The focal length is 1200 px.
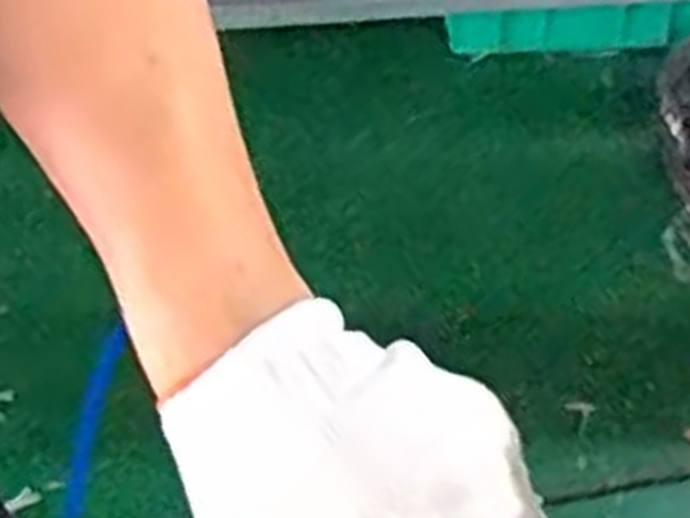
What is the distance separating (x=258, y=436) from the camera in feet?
1.191

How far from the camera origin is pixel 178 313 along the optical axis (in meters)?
0.378

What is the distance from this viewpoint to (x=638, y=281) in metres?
1.524

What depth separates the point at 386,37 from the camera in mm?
1816

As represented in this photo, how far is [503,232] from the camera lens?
165.3cm

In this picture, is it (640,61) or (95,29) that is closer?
(95,29)

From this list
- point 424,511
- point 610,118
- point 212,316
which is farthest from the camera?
point 610,118

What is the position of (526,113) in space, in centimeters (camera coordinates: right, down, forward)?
(26.2, -21.1, 172.7)

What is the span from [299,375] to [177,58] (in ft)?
0.379

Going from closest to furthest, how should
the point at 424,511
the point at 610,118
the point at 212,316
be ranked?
the point at 424,511, the point at 212,316, the point at 610,118

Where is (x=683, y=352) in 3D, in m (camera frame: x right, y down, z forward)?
(0.414, 0.115, 1.461)

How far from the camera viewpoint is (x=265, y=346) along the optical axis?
0.368 metres

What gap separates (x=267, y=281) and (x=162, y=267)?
3.4 centimetres

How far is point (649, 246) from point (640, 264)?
2.7 centimetres

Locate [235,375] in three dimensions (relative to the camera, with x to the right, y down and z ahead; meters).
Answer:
(-0.033, 0.035, 0.366)

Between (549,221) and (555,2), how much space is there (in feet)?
1.130

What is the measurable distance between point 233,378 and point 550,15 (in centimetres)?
148.1

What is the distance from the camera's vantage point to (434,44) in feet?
5.883

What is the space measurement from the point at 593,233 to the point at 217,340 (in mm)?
1284

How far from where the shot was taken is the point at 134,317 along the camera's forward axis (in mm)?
384

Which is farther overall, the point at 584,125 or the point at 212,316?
the point at 584,125

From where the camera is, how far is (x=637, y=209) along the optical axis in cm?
157.2
